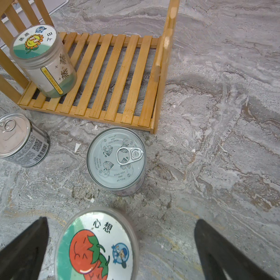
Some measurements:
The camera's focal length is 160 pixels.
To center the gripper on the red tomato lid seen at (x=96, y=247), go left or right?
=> left
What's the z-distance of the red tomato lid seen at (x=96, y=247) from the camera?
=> around 15.5 cm
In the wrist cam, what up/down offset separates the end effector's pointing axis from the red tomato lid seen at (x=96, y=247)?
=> down by 7.2 cm
